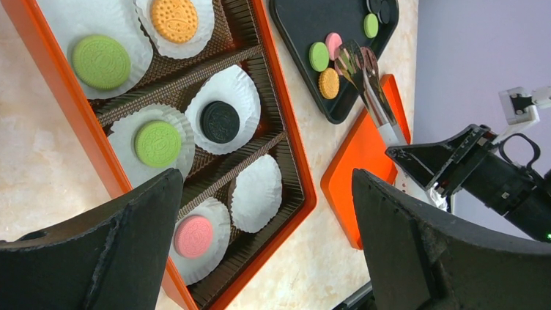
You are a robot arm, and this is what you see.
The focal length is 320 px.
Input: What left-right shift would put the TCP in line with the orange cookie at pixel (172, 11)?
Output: 3.5 inches to the left.
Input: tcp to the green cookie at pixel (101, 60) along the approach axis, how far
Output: 5.1 inches.
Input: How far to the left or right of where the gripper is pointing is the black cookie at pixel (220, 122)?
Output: 1.9 inches to the left.
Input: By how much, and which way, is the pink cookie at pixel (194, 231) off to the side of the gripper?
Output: 2.9 inches to the left.
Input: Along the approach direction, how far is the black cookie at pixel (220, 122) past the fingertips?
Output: 5.9 inches.
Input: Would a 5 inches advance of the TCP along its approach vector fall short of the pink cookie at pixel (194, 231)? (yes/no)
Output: No.
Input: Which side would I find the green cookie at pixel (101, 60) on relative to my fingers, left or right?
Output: Left.
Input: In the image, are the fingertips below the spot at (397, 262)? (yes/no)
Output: No.
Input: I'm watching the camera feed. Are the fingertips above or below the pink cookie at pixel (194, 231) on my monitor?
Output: Above.
